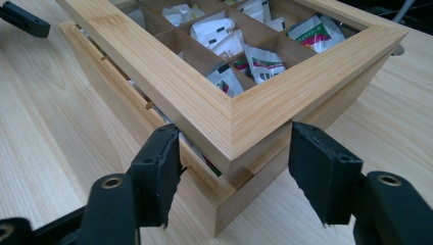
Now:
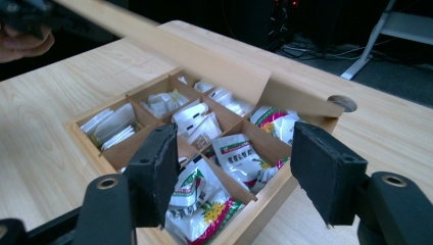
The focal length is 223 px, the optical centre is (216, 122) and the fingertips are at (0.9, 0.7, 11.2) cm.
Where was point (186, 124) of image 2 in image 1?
[208, 37]
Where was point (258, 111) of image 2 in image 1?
[298, 28]
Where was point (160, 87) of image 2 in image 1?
[177, 0]
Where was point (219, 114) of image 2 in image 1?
[247, 32]
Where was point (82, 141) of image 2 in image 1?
[82, 44]
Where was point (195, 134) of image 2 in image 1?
[219, 49]
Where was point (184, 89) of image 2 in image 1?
[206, 3]
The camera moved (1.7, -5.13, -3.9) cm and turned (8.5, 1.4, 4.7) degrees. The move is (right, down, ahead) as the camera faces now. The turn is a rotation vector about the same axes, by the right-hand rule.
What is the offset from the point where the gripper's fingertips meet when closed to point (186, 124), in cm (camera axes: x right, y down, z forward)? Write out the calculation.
Same point in image 1: (208, 37)
Lens distortion: small
Without the rotation = (208, 37) rotated by (-8.5, -1.4, -4.7) degrees = (198, 74)
Parallax in y = 74 - 124 = -50 px
Pixels from centre = 74 - 122 = -48 px
Depth = (focal length * move down - pixels from centre * move ahead) / parallax = (223 * (-5.13) - (-48) * (-3.9)) / (-50) = (-1143.99 - 187.2) / (-50) = -1331.19 / (-50) = 26.6 cm
Right of the camera = (x - centre x) * depth / focal length = (186 - 216) * 26.6 / 223 = -3.6 cm
Down from the camera = (y - centre y) * depth / focal length = (124 - 122) * 26.6 / 223 = 0.2 cm
From the fingertips = (right, down, depth) - fingertips = (-3.6, 0.2, 26.6) - (0.9, 0.7, 11.2) = (-4.5, -0.5, 15.4) cm
Between the fingers? no
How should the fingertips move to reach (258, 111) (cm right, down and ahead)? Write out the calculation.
Same point in image 1: (298, 28)
Lens distortion: small
Without the rotation = (298, 28) rotated by (-8.5, -1.4, -4.7) degrees = (282, 60)
Parallax in y = 60 - 111 = -51 px
Pixels from centre = 60 - 122 = -62 px
Depth = (focal length * move down - pixels from centre * move ahead) / parallax = (223 * (-5.13) - (-62) * (-3.9)) / (-51) = (-1143.99 - 241.8) / (-51) = -1385.79 / (-51) = 27.2 cm
Right of the camera = (x - centre x) * depth / focal length = (258 - 216) * 27.2 / 223 = 5.1 cm
Down from the camera = (y - centre y) * depth / focal length = (111 - 122) * 27.2 / 223 = -1.3 cm
From the fingertips = (right, down, depth) - fingertips = (5.1, -1.3, 27.2) - (0.9, 0.7, 11.2) = (4.2, -2.0, 16.0) cm
Between the fingers? no
